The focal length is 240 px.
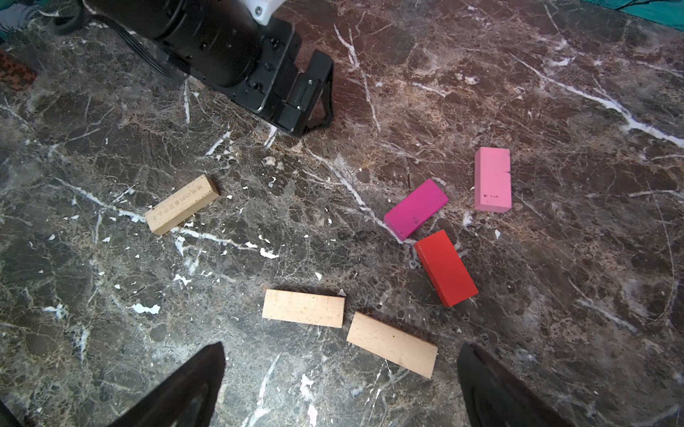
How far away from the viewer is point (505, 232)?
0.785ft

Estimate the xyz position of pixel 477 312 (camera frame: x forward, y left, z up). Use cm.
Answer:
(22.2, -12.9, -8.1)

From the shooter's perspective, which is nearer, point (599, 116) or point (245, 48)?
point (245, 48)

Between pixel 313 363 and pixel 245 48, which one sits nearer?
pixel 245 48

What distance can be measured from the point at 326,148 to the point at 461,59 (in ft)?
0.656

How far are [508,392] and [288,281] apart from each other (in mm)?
202

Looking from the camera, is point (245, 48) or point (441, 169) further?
point (441, 169)

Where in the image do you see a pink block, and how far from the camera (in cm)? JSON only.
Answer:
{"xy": [492, 179], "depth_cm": 23.9}

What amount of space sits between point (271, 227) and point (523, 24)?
393mm

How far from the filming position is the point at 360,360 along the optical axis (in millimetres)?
219

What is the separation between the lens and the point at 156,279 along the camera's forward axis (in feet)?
0.835

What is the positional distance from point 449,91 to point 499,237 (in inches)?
6.63

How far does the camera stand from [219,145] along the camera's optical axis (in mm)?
293

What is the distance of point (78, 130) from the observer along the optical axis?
1.035 feet

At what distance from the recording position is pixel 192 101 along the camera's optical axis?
1.029 ft

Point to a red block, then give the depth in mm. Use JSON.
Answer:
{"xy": [446, 268], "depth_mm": 221}

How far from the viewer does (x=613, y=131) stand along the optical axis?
257 millimetres

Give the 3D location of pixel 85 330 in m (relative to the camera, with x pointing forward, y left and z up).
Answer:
(0.246, 0.261, -0.106)

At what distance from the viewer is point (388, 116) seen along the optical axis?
28.5 cm
